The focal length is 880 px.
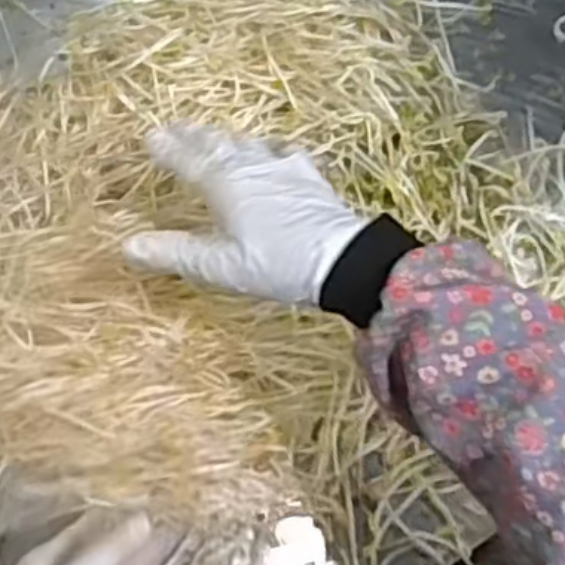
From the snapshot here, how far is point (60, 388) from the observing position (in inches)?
21.44

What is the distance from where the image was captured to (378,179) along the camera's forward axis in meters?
0.635

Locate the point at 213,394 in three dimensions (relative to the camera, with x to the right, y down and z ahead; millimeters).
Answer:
(-45, 69, 575)

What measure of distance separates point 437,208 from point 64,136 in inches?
10.47

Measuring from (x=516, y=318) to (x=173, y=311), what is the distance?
23.4cm

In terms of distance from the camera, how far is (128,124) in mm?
608

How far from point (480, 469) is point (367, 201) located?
0.842ft

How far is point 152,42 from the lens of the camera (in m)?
0.613

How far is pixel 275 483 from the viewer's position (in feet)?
1.915

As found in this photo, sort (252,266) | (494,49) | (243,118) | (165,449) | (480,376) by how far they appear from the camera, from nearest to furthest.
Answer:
1. (480,376)
2. (252,266)
3. (165,449)
4. (243,118)
5. (494,49)

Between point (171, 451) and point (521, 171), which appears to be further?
point (521, 171)

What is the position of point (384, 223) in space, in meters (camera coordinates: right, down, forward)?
(0.052, -0.031, 0.463)

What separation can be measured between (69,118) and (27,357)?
171 mm

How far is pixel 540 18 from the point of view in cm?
70.1

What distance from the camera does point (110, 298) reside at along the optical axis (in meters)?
0.554

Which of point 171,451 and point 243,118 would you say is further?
point 243,118

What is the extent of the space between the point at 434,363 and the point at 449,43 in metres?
0.353

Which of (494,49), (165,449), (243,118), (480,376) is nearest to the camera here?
(480,376)

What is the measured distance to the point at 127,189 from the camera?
60.9 centimetres

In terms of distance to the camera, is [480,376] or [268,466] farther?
[268,466]

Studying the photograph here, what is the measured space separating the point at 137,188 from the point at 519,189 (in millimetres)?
274

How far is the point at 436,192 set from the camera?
0.633 metres

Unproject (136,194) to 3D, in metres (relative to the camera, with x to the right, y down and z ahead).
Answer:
(-0.103, -0.062, 0.610)
